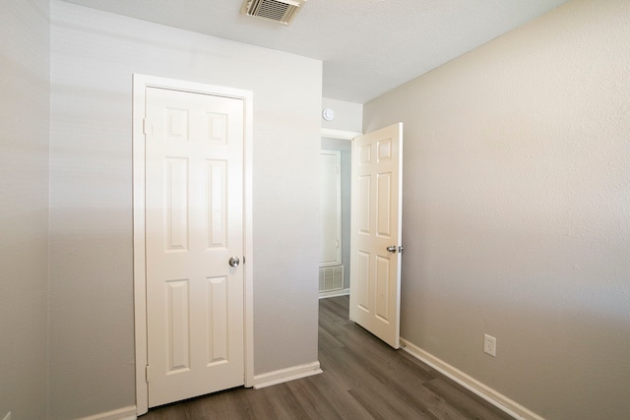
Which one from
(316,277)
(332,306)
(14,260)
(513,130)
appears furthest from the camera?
(332,306)

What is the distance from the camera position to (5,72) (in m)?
1.22

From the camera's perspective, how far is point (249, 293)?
6.61 feet

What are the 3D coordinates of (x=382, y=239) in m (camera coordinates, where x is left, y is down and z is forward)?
(-0.66, 0.29, 2.74)

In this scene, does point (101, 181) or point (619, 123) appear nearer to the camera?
point (619, 123)

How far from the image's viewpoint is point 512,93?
1.82 m

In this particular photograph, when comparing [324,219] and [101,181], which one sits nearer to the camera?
[101,181]

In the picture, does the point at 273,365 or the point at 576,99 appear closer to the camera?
the point at 576,99

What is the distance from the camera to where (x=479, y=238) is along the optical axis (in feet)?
6.66

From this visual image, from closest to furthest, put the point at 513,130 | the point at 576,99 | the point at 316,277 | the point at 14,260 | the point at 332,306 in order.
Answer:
the point at 14,260, the point at 576,99, the point at 513,130, the point at 316,277, the point at 332,306

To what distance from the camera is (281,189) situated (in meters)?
2.12

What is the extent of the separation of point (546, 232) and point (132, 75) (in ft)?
8.67

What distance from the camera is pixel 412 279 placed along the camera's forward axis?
261 cm

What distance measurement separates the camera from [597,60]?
146 cm

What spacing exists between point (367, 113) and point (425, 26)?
138 cm

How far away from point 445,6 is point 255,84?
127cm

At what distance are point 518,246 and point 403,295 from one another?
1181 mm

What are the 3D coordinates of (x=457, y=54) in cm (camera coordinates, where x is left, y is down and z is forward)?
(-107, -117, 212)

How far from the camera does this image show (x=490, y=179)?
196 cm

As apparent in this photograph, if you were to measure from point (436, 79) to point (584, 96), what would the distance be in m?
1.06

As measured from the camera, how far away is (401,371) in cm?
227

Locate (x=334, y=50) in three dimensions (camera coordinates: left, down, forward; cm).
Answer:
(-14, -117, 206)

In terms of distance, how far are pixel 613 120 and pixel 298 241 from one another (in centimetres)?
192
